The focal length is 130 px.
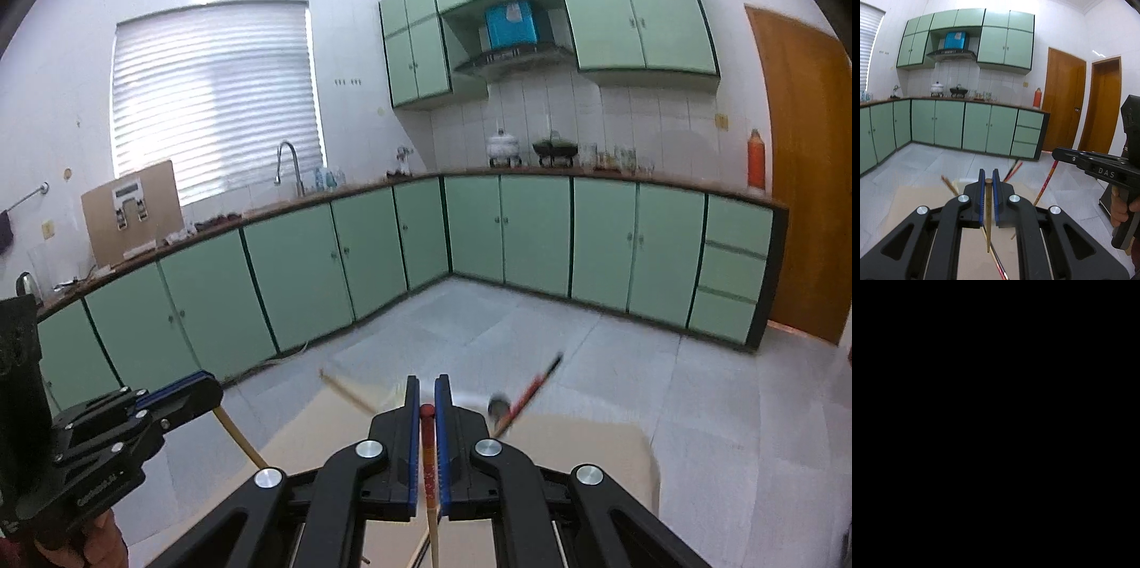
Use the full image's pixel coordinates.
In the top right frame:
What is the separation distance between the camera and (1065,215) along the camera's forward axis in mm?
62

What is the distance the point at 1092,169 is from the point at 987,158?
1.79 metres

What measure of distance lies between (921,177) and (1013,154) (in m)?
1.30

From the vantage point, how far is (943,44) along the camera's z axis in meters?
1.84

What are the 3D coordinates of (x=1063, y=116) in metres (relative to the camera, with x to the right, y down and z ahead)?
(1.232, -0.452, 2.302)

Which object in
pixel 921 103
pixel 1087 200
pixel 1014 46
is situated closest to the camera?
pixel 1087 200

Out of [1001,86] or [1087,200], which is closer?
[1087,200]

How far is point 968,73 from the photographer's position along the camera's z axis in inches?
81.55

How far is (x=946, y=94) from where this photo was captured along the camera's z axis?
2.17 m

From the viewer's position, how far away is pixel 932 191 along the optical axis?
1.409ft

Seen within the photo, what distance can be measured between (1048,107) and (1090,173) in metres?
2.36

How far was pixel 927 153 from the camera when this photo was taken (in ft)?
5.50

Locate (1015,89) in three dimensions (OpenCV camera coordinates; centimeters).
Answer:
(28.4, -86.9, 216.7)

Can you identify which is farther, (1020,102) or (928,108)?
(1020,102)

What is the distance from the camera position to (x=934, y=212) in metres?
0.07

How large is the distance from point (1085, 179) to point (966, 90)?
2.29m

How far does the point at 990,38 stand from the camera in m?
1.49

